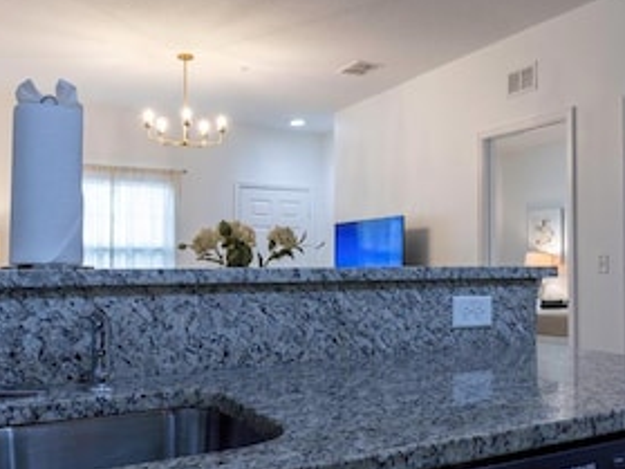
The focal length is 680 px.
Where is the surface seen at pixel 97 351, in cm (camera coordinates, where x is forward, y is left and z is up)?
(127, 38, -21)

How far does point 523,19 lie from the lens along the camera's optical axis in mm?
4295

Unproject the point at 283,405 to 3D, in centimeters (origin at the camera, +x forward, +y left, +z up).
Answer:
(103, 4, -26)

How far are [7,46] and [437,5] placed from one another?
303 cm

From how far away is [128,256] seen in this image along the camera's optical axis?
23.0 ft

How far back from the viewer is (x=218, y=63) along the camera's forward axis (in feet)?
17.8

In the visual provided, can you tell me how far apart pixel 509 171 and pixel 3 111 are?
5042 millimetres

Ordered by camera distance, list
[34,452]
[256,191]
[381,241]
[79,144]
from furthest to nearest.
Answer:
[256,191], [381,241], [79,144], [34,452]

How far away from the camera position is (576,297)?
3.95 metres

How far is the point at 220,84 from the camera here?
5.99 meters

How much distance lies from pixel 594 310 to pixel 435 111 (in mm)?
2272

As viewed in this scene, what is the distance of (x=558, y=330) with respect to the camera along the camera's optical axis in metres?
4.61

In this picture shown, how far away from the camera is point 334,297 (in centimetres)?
151

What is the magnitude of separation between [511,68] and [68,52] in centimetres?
317

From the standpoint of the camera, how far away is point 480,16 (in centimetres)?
430

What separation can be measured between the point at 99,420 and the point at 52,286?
0.28 meters

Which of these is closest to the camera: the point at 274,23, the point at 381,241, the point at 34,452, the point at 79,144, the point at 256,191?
the point at 34,452

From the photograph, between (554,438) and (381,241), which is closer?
(554,438)

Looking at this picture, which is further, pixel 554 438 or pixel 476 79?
pixel 476 79

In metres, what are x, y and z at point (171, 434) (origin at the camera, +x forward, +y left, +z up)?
(1.19, 0.24, -0.35)

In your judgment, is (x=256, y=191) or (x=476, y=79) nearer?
(x=476, y=79)

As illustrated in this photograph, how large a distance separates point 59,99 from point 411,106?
184 inches

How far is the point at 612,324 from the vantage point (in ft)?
12.1
